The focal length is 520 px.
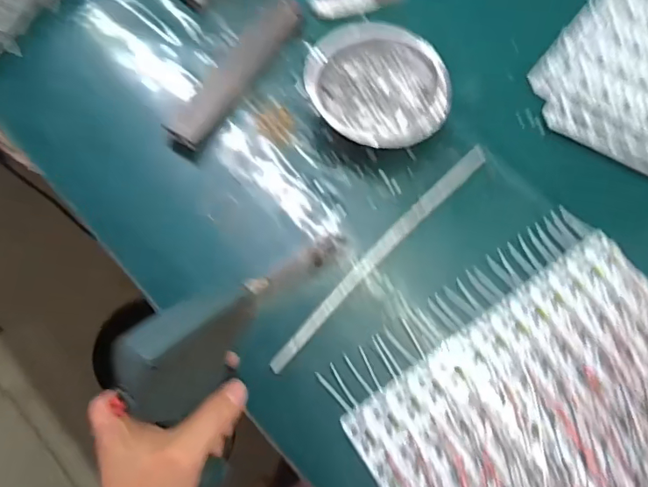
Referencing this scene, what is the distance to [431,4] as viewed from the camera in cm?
57.4

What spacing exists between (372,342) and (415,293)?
0.056 m

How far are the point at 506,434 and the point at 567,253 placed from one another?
0.558 ft

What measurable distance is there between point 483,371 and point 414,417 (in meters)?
0.069

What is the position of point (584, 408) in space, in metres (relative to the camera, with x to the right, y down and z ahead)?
(0.209, 0.132, 0.416)

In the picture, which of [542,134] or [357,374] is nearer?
[357,374]

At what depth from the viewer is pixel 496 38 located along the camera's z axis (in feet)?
1.816

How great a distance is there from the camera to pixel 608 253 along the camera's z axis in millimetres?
468

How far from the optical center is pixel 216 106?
506 millimetres

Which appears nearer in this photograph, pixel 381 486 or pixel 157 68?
pixel 381 486

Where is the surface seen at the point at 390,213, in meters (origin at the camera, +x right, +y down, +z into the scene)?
(0.062, -0.028, 0.478)

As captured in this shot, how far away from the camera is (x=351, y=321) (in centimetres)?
43.6

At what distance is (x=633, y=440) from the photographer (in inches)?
16.02

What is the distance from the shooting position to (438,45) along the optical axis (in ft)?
1.820

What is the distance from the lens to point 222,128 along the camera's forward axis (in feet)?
1.636

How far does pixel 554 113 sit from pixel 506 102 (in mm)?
47

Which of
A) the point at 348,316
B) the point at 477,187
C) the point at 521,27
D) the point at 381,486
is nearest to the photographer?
the point at 381,486

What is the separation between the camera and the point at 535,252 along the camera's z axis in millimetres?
465

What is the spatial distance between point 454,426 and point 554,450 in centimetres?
7.8

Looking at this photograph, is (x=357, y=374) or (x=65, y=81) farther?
(x=65, y=81)

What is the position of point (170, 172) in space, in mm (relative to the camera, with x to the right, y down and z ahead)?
(-145, -67, 491)

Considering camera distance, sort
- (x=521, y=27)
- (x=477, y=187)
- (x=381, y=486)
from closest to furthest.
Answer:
(x=381, y=486) → (x=477, y=187) → (x=521, y=27)

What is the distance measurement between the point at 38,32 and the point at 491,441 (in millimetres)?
586
